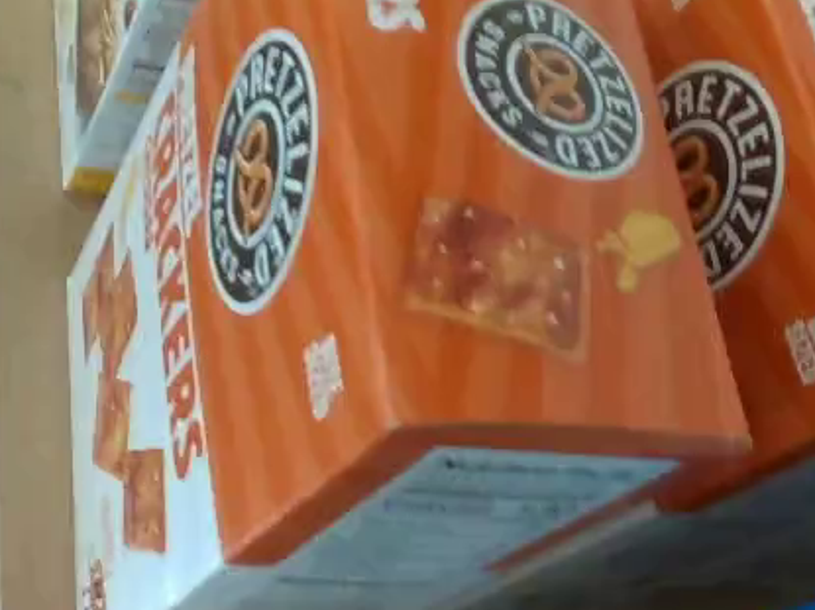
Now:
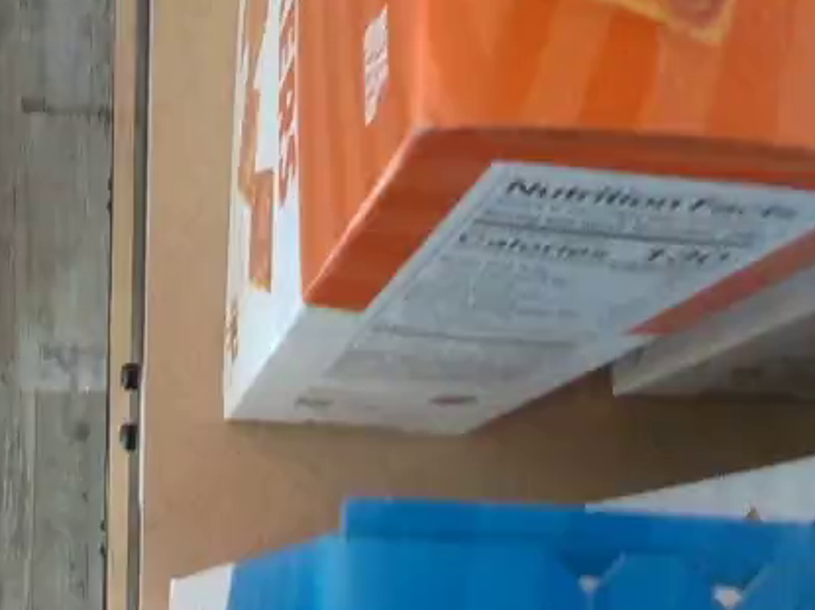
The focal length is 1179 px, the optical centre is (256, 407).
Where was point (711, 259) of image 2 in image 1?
[564, 510]
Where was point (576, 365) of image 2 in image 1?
[422, 601]
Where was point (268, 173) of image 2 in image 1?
[152, 451]
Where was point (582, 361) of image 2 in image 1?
[428, 597]
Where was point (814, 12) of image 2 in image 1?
[635, 336]
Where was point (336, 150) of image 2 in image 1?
[272, 437]
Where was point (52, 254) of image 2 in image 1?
out of view
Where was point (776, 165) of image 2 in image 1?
[627, 443]
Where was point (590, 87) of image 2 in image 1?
[505, 393]
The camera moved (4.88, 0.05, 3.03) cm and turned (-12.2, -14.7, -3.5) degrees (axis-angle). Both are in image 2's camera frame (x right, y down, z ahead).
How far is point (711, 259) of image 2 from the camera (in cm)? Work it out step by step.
In image 1: (564, 510)
Lens distortion: small
Without the rotation = (564, 510) rotated by (12.2, 14.7, 3.5) degrees = (921, 285)
Parallax in x = 921 - 711 = 210 px
Pixels from centre = 921 - 256 = 665 px
Depth = (focal length × move right - pixels from centre × move ahead) / parallax = (1179 × 4.88 - 665 × 3.03) / 210 = (5753.52 - 2014.95) / 210 = 3738.57 / 210 = 17.8 cm
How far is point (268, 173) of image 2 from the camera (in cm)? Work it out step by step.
In image 1: (152, 451)
Lens distortion: small
Without the rotation = (152, 451) rotated by (12.2, 14.7, 3.5) degrees = (464, 198)
Parallax in x = 464 - 268 = 196 px
Pixels from centre = 464 - 256 = 208 px
Depth = (focal length × move right - pixels from centre × move ahead) / parallax = (1179 × 4.88 - 208 × 3.03) / 196 = (5753.52 - 630.24) / 196 = 5123.28 / 196 = 26.1 cm
